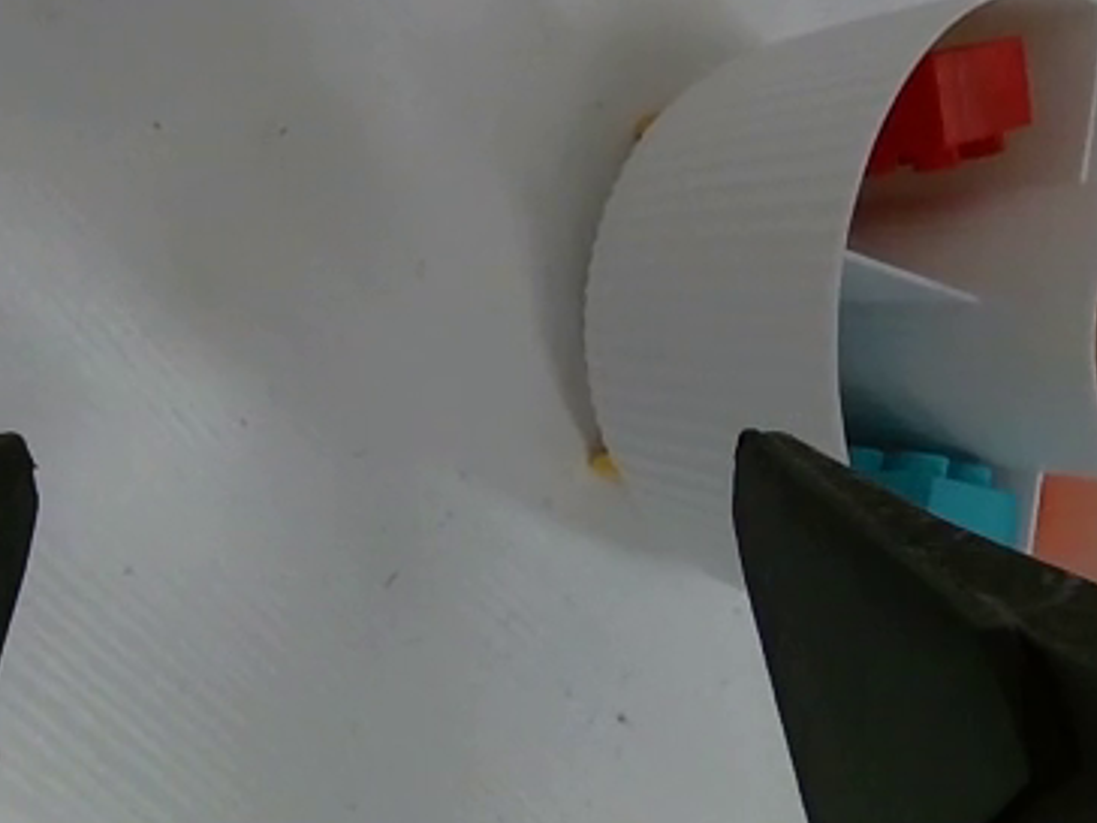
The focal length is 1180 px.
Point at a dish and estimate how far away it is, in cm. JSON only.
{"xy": [745, 299], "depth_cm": 23.2}
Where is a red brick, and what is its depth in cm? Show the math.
Pixel: (947, 100)
Edges: (937, 49), (956, 165)
Apparent span = sqrt((956 - 937)**2 + (165 - 49)**2) = 118 px
True span ~ 2.5 cm
Distance = focal length * true span / apparent span = 1180 * 2.5 / 118 = 25.0 cm
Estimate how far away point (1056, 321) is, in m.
0.220
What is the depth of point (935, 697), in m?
0.092
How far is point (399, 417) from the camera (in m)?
0.276
